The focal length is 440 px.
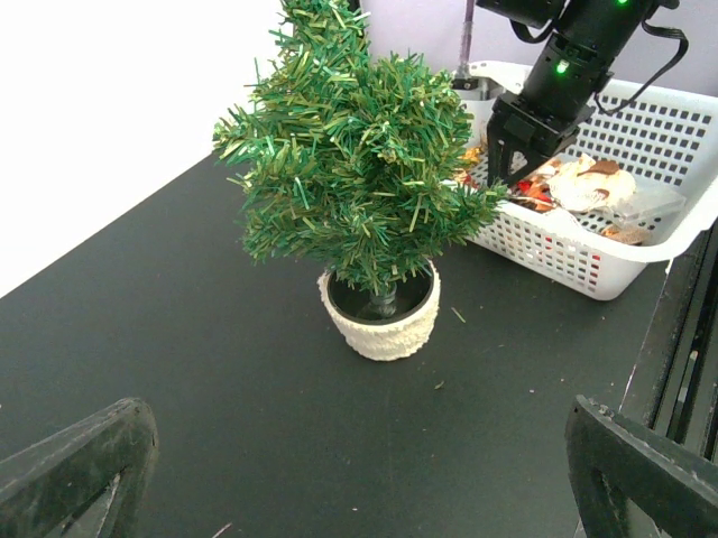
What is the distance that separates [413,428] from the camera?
367 millimetres

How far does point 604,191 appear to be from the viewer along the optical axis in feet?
1.642

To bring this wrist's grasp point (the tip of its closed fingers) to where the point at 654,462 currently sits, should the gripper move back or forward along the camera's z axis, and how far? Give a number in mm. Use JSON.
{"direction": "back", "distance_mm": 26}

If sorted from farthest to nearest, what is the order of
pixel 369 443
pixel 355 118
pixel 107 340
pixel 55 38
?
pixel 55 38
pixel 107 340
pixel 369 443
pixel 355 118

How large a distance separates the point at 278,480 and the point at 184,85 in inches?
24.58

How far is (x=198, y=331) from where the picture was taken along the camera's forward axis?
484mm

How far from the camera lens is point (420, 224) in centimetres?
27.5

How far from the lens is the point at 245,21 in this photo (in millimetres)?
754

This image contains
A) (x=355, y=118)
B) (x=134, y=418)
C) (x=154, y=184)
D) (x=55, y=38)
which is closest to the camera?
(x=134, y=418)

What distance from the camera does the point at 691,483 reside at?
0.063 m

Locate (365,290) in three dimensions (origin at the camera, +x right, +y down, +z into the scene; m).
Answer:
(0.004, 0.017, 0.404)

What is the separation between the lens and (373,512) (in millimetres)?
327

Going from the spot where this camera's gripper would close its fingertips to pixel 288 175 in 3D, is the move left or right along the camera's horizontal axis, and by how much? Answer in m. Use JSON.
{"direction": "left", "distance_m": 0.041}

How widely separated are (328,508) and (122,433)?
0.291 m

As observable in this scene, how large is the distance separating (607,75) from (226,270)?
1.464 ft

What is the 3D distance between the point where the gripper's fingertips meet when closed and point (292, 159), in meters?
0.179

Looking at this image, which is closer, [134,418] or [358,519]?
[134,418]

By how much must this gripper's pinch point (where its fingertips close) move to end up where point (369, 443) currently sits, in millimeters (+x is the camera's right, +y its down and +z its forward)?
(7, 109, 269)

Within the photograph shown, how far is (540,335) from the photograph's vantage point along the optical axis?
409 mm

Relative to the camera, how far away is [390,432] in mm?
368

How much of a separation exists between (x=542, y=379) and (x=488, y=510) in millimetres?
120

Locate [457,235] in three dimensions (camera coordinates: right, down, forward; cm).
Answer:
(6.8, -2.5, 30.9)

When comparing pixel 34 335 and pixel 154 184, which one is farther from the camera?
pixel 154 184

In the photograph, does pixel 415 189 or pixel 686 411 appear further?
pixel 686 411

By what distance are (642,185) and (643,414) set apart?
295 mm

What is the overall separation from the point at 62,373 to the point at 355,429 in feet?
1.102

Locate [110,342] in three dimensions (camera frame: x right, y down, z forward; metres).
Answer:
(-0.283, 0.079, 0.495)
